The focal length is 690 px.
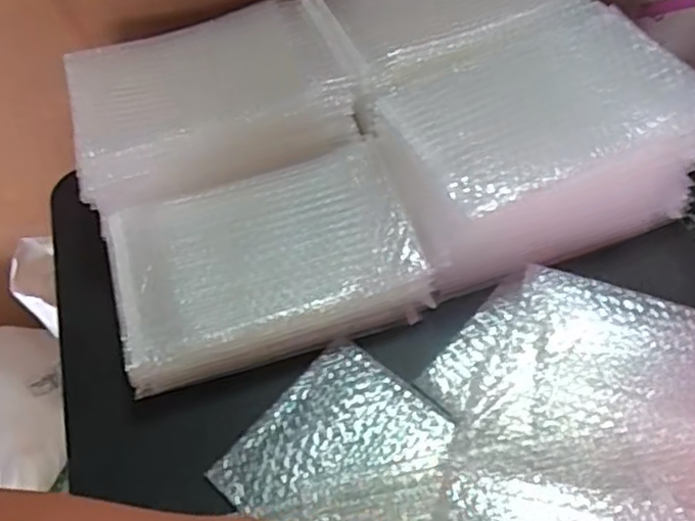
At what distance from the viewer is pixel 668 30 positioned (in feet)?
3.207

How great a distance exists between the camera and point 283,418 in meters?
0.679

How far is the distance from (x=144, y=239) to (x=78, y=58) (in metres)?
0.234

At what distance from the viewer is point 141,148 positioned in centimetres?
69.4

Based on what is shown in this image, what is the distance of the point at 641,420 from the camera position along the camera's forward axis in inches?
23.81

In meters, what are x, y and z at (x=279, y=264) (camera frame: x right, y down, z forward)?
(-0.068, 0.002, 0.692)

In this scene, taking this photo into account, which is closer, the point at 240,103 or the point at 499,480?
the point at 499,480

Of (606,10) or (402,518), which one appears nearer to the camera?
(402,518)

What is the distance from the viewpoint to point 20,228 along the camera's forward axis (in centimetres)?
112.2

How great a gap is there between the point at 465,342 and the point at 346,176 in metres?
0.213

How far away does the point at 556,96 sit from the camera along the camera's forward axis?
0.688m

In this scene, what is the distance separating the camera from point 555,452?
599mm

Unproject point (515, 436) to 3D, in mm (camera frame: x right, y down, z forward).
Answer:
(144, 149, 607)

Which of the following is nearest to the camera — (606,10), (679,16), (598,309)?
(598,309)

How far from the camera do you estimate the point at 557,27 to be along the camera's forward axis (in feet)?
2.419

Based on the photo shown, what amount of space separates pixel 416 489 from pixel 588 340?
0.672 feet

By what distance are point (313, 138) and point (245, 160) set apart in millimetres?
78

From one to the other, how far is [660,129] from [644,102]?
33 millimetres

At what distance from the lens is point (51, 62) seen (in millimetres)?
860

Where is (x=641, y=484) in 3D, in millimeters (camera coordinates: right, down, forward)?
(239, 180, 581)

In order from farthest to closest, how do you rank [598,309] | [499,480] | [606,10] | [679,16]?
[679,16], [606,10], [598,309], [499,480]

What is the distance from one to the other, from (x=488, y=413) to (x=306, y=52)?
40.9 centimetres

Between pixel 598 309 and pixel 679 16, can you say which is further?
pixel 679 16
